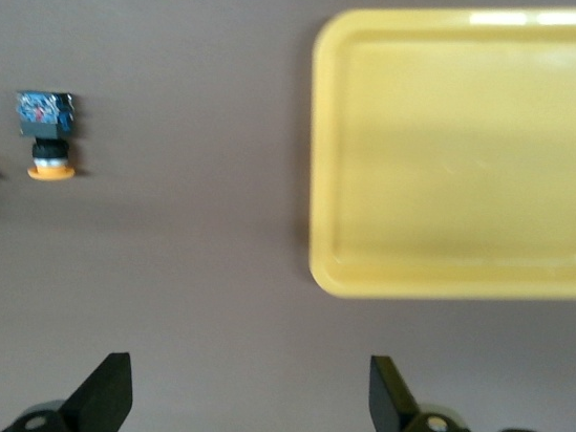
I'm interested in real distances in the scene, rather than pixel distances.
**Question:** Please give distance of pixel (x=221, y=250) from pixel (x=403, y=391). Round it.
**Answer:** 13 inches

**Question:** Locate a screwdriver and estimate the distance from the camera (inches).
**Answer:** not in frame

**Question:** Find the yellow tray. Give the pixel, then the depth in inches.
**Answer:** (x=468, y=152), 15 inches

